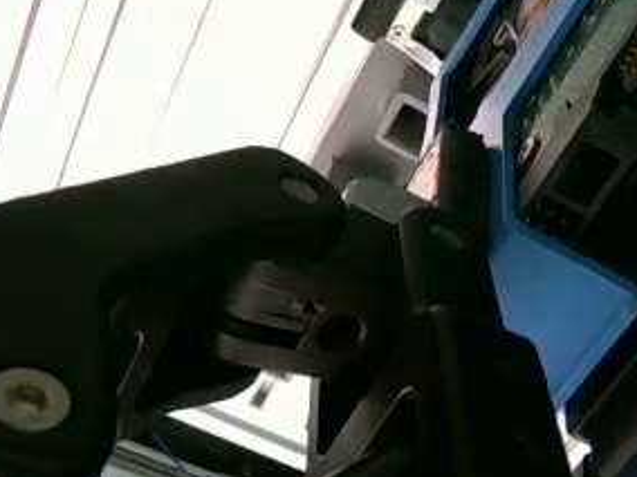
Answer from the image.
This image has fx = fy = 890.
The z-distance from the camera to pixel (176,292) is 97 mm.
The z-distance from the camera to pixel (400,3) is 291 mm.
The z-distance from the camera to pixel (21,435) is 70 mm.
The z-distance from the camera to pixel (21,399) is 73 mm.
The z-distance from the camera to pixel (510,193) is 140 mm.
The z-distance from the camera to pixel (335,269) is 111 mm.
